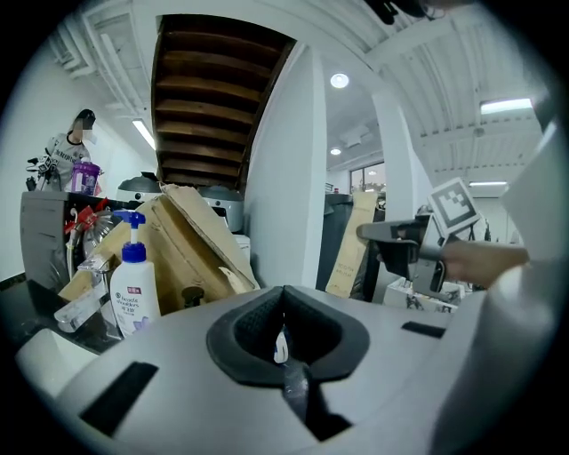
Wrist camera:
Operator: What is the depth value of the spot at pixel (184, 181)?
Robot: roughly 174.7 cm
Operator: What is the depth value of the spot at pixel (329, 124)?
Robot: roughly 428.6 cm
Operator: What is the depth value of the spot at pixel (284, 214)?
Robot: roughly 83.4 cm
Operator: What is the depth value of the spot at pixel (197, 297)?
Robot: roughly 17.0 cm
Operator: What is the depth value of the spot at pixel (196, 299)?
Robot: roughly 16.9 cm
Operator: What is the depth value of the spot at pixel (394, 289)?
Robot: roughly 56.9 cm
